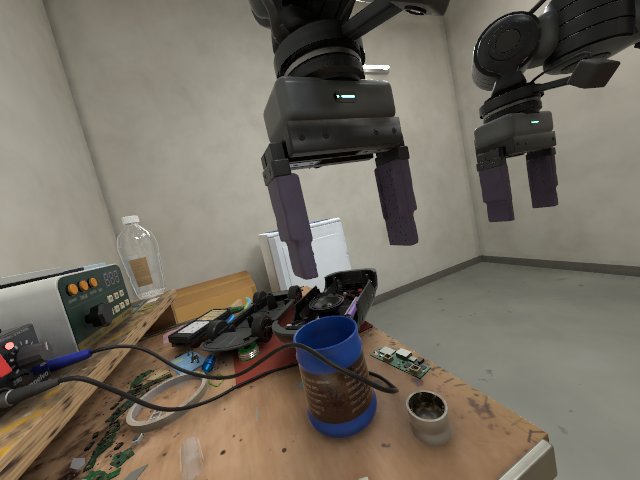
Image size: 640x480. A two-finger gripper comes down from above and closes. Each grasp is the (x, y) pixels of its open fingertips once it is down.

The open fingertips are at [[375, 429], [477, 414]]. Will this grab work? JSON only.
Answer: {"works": false, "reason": "blocked"}

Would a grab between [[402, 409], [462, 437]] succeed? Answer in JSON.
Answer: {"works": false, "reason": "blocked"}

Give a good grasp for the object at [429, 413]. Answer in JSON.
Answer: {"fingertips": [[410, 385], [449, 477]]}

